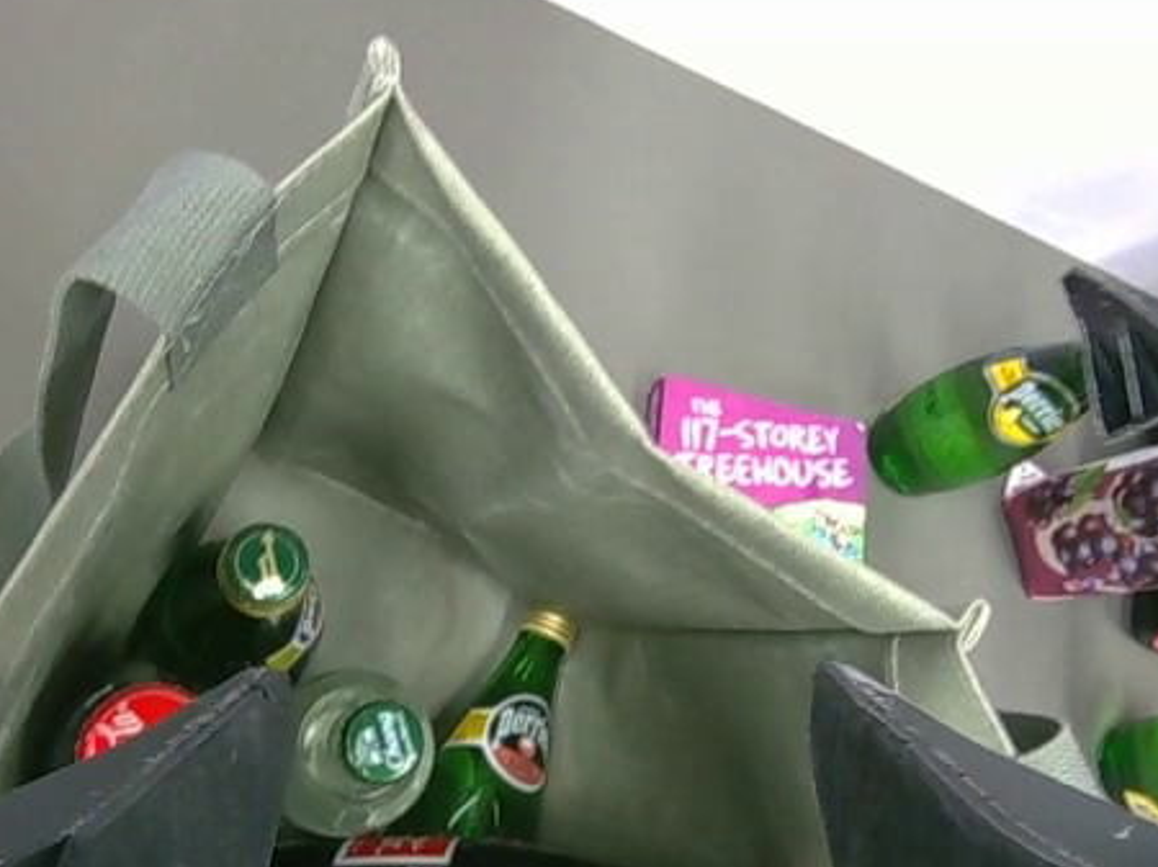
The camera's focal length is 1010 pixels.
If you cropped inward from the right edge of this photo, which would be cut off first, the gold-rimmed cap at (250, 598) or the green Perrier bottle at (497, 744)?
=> the green Perrier bottle
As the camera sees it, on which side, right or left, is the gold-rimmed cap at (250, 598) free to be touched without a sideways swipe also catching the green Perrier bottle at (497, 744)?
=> left
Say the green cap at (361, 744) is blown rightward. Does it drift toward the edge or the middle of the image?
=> the middle
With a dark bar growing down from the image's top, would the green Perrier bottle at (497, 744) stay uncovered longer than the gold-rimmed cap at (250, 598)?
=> yes
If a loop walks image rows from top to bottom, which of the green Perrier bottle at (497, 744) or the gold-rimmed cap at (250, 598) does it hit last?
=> the green Perrier bottle
